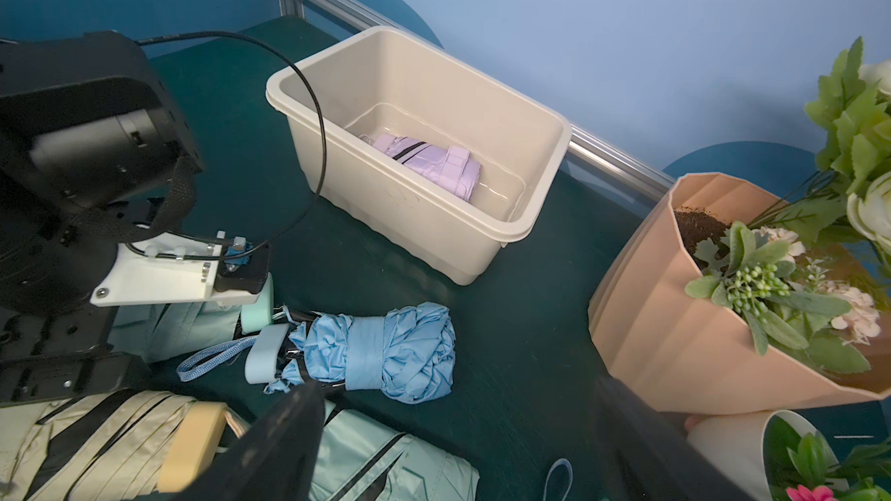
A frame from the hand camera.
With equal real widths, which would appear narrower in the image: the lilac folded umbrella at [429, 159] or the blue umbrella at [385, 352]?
the lilac folded umbrella

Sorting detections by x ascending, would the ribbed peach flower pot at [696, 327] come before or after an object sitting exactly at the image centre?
after

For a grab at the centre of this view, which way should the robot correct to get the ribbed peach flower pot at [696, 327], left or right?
right

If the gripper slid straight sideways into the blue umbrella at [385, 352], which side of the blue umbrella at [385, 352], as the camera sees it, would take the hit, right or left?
right

